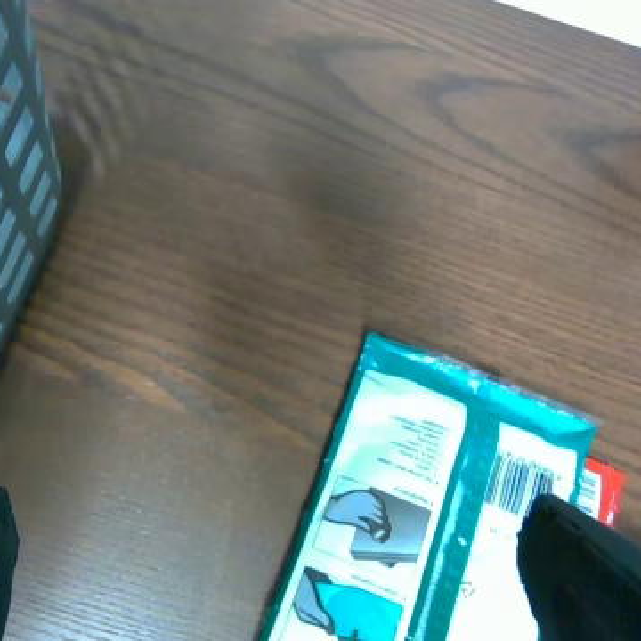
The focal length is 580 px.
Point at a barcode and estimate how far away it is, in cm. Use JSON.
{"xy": [524, 479], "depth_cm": 30.7}
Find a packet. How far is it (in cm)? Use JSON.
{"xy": [453, 446], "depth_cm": 30.7}
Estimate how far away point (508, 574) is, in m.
0.292
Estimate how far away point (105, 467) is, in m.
0.298
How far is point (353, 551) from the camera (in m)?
0.285
